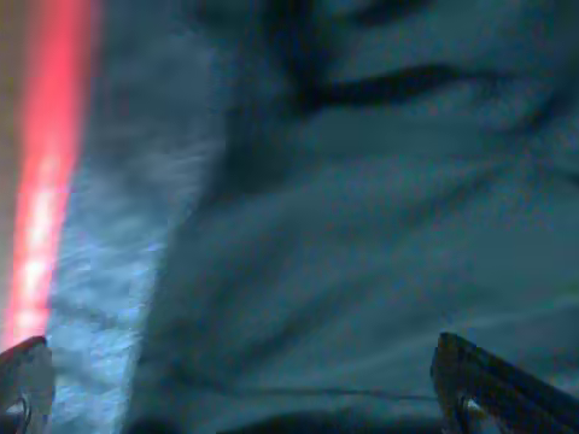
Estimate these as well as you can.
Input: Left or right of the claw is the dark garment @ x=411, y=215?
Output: right
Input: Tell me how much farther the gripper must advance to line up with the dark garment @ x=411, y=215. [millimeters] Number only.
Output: 86
